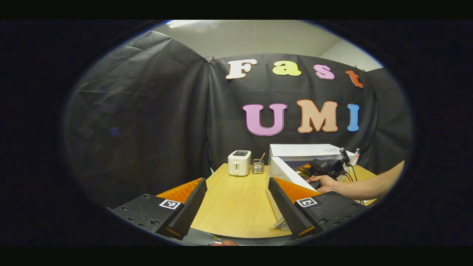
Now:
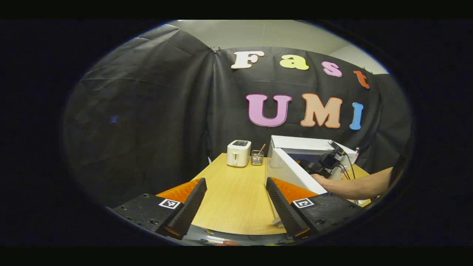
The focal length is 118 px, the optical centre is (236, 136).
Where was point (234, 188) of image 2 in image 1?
[237, 197]
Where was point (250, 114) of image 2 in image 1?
[248, 125]
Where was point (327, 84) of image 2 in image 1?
[321, 88]
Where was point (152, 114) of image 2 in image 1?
[153, 128]
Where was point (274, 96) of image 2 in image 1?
[270, 105]
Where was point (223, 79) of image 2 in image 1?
[219, 90]
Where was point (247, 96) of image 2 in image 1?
[243, 107]
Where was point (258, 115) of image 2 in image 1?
[256, 124]
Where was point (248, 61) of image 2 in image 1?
[241, 71]
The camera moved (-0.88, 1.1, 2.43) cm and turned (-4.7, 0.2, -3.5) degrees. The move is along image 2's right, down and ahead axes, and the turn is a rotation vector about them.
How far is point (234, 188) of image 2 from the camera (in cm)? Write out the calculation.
Match in image 1: (237, 197)
Lens distortion: too large to triangulate
Estimated depth ~ 48.7 cm
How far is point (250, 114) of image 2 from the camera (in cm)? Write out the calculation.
Match in image 1: (248, 125)
Lens distortion: small
With the camera's turn undone = (248, 125) rotated by (4.7, -0.2, 3.5) degrees = (249, 116)
Disparity in y = 116 - 114 = 2 px, too small to triangulate
Estimated depth ~ 81.6 cm
